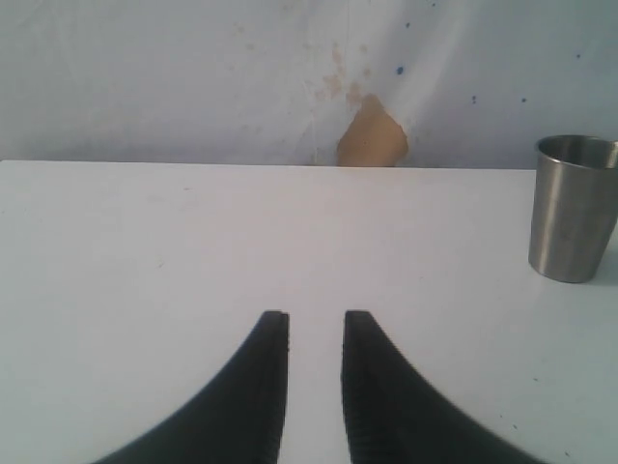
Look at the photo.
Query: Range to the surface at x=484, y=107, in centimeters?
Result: About 69.9 cm
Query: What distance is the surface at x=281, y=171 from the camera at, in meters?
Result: About 0.710 m
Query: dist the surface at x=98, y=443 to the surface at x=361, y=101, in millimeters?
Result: About 551 mm
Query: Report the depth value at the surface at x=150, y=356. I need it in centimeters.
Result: About 37.5 cm
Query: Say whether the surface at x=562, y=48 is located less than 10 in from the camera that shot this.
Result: No
